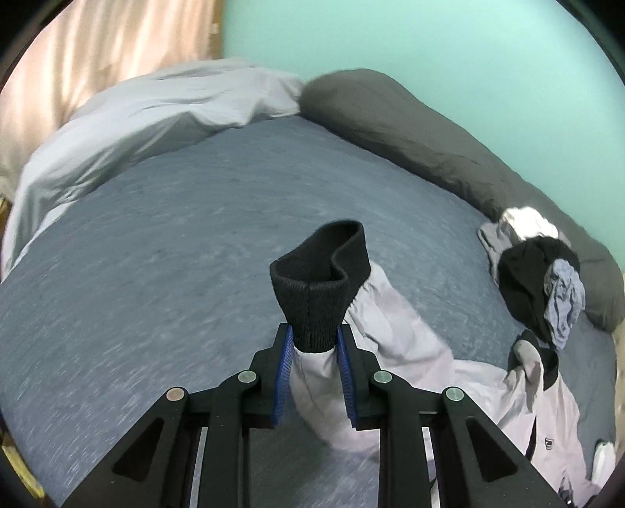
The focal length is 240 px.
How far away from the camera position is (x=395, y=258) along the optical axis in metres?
0.45

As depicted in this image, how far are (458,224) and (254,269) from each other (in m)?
0.58

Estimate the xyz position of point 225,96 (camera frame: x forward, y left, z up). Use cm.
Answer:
(65.2, 31.5, 58.5)

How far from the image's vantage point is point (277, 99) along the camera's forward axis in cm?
77.6

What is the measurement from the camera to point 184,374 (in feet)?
0.76

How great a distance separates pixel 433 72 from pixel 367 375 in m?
1.25

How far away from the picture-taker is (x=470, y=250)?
53.6 centimetres

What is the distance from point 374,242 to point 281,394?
0.42 meters

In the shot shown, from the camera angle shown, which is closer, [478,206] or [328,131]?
[478,206]

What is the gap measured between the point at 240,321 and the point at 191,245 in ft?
0.49

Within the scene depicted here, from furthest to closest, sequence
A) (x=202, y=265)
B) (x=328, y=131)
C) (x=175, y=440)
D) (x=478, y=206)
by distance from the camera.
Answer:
1. (x=328, y=131)
2. (x=478, y=206)
3. (x=202, y=265)
4. (x=175, y=440)

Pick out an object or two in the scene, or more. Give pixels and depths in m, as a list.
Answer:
- bed [164, 242]: 0.332 m

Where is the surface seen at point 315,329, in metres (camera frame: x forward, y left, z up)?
(0.108, 0.000, -0.031)

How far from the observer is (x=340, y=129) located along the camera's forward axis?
2.462ft

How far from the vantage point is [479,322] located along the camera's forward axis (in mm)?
388

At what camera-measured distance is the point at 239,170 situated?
50.4cm

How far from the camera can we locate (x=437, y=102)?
2.704 ft

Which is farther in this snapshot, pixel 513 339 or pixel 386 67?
pixel 386 67
